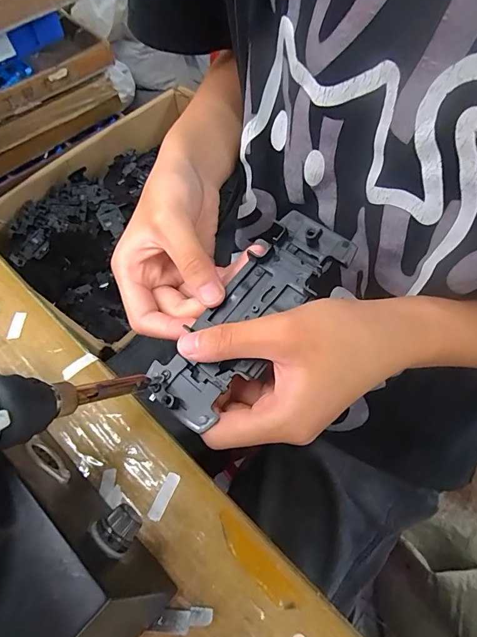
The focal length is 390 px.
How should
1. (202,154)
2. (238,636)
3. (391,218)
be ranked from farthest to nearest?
(202,154)
(391,218)
(238,636)

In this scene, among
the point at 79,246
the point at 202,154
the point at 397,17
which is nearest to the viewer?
the point at 397,17

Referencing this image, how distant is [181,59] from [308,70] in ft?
5.901

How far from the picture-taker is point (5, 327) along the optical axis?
22.1cm

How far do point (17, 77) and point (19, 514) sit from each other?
970 mm

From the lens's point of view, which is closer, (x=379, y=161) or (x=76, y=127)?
(x=379, y=161)

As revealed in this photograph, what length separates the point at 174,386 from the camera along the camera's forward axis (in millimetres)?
204

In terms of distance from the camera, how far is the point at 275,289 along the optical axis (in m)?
0.211

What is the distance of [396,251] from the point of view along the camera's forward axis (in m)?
0.237

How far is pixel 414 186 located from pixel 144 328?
16.5 cm

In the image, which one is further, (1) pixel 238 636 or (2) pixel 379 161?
(2) pixel 379 161

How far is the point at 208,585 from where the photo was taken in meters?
0.161

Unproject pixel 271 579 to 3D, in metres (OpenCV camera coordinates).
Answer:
(0.014, 0.108, 0.162)

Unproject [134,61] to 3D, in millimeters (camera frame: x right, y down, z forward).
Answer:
(-412, -1022, 1584)

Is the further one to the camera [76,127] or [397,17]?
[76,127]

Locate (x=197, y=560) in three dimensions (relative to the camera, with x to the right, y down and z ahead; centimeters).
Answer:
(-1.7, 10.2, 16.5)

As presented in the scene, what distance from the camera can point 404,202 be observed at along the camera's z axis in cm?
21.5

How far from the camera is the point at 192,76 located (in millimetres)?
1738

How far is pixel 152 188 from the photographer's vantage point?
0.237m

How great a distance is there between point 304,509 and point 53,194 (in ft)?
2.722

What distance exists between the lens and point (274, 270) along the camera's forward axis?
0.708 ft

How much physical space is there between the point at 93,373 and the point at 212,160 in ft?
0.548

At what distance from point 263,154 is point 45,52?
0.828 metres
